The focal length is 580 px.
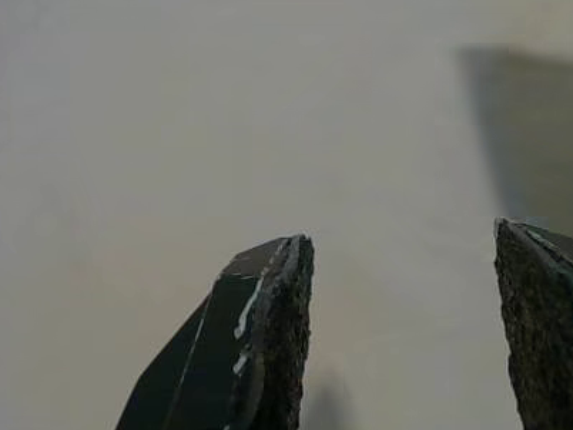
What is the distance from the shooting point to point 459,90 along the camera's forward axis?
0.255m

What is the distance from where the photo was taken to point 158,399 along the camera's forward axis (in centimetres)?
6.7

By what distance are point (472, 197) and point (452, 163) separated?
0.76 inches

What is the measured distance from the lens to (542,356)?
7.7 cm

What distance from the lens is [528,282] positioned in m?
0.085

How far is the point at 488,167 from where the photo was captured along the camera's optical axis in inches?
8.94

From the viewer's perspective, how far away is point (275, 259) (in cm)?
8.9

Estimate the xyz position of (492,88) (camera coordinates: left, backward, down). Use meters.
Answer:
(-0.095, -0.257, -0.058)

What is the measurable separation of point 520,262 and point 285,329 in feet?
0.124

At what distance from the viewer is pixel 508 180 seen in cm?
22.2

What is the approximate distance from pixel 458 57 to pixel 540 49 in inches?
1.80

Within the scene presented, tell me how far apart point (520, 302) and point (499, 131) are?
169mm

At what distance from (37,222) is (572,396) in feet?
0.598

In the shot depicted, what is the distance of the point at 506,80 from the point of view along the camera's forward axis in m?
0.260

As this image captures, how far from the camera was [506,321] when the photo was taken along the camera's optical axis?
0.318ft

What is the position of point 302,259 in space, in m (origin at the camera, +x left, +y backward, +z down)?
(-0.003, -0.099, 0.008)

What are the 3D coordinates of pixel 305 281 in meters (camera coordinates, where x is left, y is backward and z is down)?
(-0.004, -0.102, 0.012)
